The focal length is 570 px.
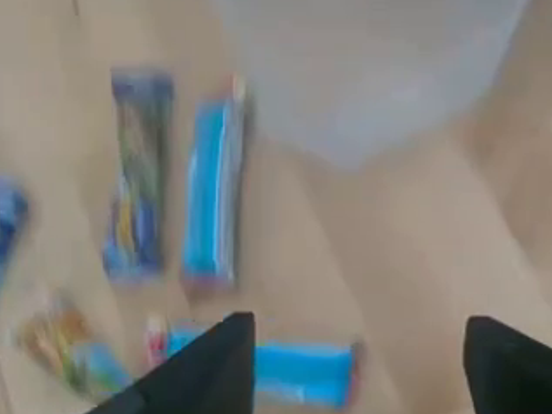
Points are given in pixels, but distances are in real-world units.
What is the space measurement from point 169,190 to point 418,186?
16.0 cm

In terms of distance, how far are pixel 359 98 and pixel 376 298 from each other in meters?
0.125

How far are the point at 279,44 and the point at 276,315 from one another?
0.585ft

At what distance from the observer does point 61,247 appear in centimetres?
38.8

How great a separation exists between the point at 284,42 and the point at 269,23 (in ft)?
0.064

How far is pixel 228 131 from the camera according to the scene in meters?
0.354

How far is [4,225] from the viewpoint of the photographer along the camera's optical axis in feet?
1.285

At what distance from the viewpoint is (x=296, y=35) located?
0.376 meters

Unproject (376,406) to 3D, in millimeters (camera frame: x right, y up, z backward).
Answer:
(56, -109, -298)

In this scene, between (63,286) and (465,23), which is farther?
(63,286)

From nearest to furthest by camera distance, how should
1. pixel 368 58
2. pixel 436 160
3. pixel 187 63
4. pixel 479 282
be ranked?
1. pixel 479 282
2. pixel 436 160
3. pixel 368 58
4. pixel 187 63

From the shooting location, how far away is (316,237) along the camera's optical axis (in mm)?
336

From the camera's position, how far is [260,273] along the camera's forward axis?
1.115 ft

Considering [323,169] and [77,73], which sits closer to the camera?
[323,169]

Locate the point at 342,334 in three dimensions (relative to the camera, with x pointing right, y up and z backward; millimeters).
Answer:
(38, -73, -315)

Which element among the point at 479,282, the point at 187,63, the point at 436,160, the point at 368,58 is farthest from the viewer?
the point at 187,63

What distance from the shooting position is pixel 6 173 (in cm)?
42.1

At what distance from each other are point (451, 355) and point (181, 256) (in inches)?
6.86

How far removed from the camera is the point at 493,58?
33.2 centimetres

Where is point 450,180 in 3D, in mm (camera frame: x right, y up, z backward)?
(101, 15, -320)

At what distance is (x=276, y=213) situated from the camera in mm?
348

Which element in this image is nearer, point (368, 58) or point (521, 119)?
point (521, 119)

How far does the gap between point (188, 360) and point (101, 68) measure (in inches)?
14.86
